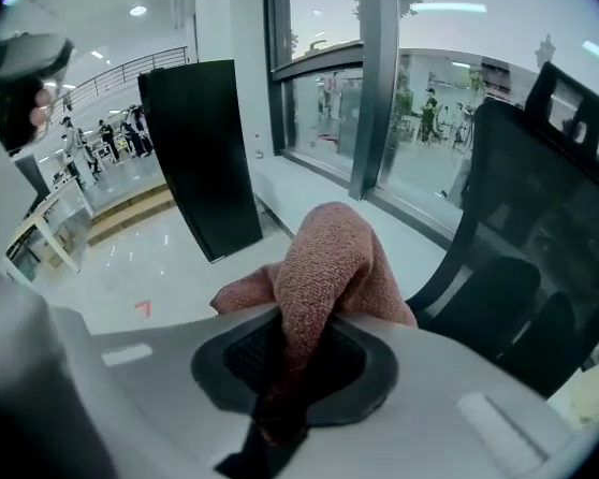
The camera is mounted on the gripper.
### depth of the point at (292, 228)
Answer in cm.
Roughly 104.8 cm.

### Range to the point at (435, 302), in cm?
23.5 cm or so.

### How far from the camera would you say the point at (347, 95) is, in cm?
Depth: 63.2 cm.

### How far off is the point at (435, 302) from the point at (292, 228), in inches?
Roughly 34.8 in in a straight line.

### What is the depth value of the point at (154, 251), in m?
1.092 m or so.

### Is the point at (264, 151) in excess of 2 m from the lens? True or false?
false

